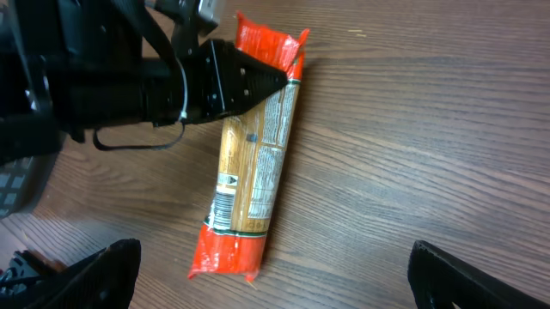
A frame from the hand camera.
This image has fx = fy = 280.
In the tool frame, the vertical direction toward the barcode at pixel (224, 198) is down.
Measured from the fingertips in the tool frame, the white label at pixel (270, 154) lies 0.4 cm to the left, 6.2 cm down and 21.5 cm forward.
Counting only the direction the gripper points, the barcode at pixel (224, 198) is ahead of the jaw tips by 18.4 cm.
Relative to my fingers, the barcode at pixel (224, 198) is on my left.
